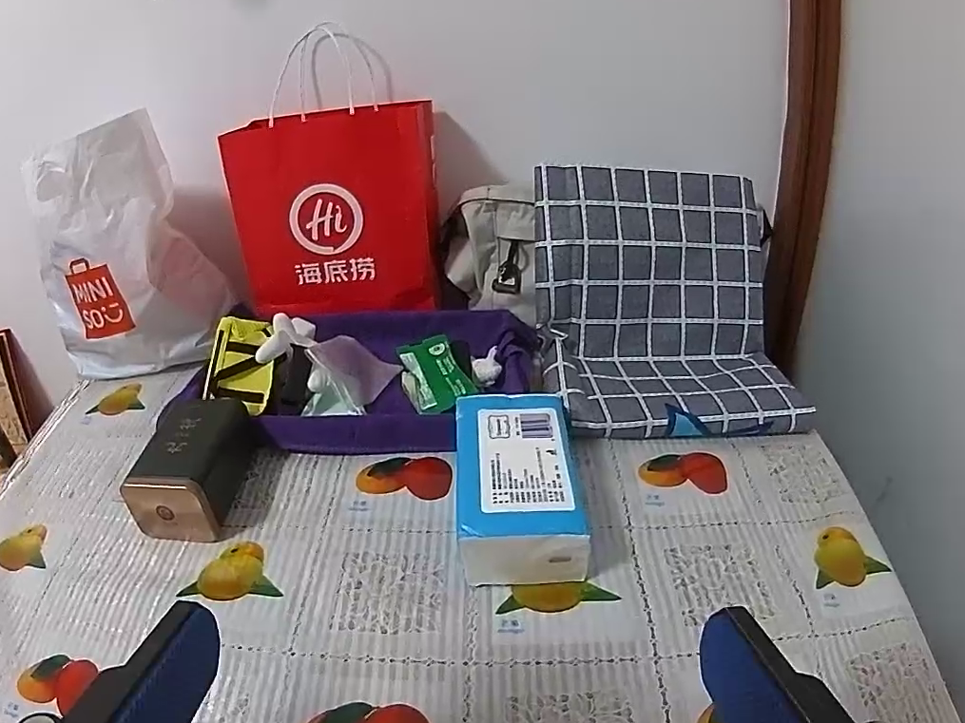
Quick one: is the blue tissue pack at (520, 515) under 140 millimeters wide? Yes
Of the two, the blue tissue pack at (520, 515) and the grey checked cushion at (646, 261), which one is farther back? The more distant is the grey checked cushion.
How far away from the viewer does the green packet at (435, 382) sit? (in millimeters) Around 564 millimeters.
